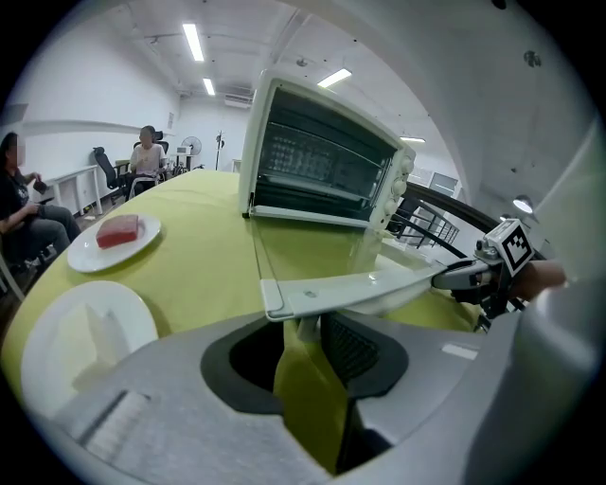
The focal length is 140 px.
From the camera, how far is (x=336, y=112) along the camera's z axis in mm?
213

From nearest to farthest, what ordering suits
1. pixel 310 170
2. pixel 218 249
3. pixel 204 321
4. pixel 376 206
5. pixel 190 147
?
1. pixel 204 321
2. pixel 218 249
3. pixel 310 170
4. pixel 376 206
5. pixel 190 147

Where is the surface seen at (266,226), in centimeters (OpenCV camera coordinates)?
(-7.0, -2.5, 26.7)

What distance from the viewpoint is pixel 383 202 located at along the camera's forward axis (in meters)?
0.357

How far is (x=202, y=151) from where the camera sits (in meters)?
4.004

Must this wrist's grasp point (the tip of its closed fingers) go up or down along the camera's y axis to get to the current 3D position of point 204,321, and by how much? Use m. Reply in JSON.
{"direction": "down", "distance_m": 0.021}

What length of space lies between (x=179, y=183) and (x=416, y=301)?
72.9 cm

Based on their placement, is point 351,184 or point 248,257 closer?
point 248,257

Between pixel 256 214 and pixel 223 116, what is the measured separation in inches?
250.46

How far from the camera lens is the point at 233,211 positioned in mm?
294

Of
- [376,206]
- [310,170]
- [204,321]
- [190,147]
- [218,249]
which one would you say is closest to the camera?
[204,321]

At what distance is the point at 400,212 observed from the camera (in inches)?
80.60

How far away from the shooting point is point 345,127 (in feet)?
0.845

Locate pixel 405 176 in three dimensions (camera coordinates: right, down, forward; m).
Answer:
(0.290, -0.179, 0.333)

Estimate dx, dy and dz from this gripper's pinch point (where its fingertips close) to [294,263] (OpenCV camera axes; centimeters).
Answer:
(-2.0, -2.1, 7.9)

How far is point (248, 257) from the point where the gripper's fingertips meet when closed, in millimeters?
109

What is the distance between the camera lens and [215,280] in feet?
0.433

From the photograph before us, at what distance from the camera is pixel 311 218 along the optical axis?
29.6cm

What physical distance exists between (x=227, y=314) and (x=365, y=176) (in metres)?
0.416

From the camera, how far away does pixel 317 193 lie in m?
0.335

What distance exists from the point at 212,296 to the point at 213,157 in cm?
609.4

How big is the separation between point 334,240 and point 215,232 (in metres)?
0.216

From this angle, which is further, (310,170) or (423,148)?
(423,148)

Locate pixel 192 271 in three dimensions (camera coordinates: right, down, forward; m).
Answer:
(-0.121, 0.035, 0.132)

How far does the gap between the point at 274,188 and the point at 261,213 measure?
0.074 meters

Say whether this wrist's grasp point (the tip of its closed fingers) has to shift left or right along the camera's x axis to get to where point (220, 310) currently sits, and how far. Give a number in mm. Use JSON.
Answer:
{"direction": "left", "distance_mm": 82}

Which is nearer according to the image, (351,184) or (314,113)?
(314,113)
